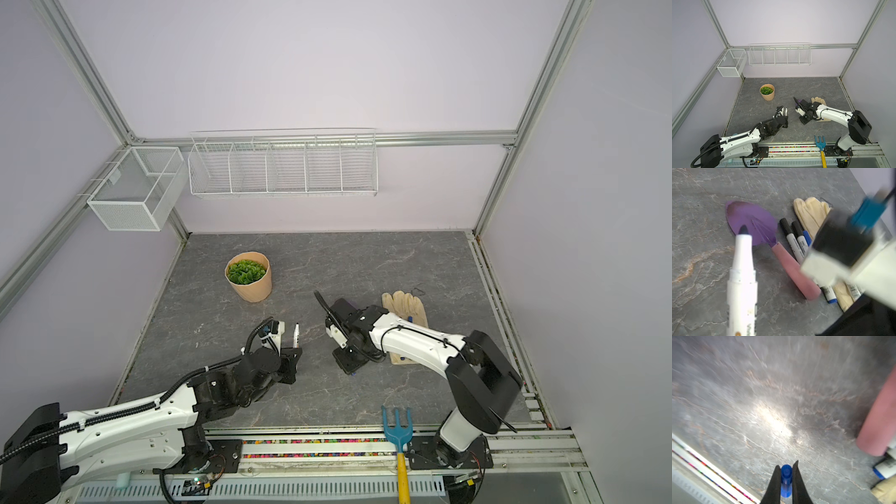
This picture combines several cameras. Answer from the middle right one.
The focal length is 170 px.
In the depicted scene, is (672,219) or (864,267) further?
(672,219)

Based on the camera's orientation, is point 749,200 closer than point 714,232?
No

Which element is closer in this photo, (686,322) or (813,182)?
(686,322)

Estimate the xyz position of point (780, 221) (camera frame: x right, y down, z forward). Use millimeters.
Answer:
(-10, -55, 352)

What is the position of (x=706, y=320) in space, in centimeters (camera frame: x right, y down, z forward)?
(-9.3, 7.8, 18.8)

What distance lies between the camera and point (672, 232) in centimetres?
21.5

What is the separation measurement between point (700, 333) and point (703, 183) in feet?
0.79

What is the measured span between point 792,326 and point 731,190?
250mm

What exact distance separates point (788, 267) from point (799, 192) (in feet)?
0.76

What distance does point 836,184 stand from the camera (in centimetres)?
58.6

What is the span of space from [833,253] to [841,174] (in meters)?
0.58

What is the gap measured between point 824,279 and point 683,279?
0.17m

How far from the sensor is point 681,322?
170 millimetres

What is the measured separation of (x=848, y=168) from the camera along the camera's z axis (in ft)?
2.30

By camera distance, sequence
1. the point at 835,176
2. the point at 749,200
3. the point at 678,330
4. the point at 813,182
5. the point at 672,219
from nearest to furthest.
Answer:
the point at 678,330 → the point at 672,219 → the point at 749,200 → the point at 813,182 → the point at 835,176

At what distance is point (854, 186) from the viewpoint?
0.66 meters

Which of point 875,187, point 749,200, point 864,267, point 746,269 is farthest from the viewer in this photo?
point 875,187

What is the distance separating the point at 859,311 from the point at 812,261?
0.08m

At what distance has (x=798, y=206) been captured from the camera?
39.8 cm

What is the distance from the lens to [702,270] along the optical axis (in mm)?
217

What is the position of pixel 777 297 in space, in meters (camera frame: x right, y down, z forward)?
(-0.010, 0.066, 0.268)

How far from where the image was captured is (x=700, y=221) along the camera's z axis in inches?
9.96

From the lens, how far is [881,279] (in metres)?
0.14
